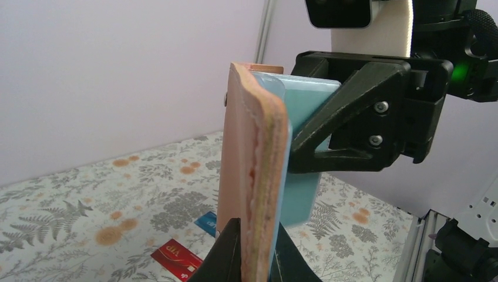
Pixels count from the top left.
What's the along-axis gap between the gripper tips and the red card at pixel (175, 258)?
25.1 centimetres.
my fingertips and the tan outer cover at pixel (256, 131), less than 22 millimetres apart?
No.
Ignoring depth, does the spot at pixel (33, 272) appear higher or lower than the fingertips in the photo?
Lower.
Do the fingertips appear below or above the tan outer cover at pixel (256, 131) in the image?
Below.
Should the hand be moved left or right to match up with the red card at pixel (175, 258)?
Left.
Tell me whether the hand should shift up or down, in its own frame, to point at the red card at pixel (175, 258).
Down.
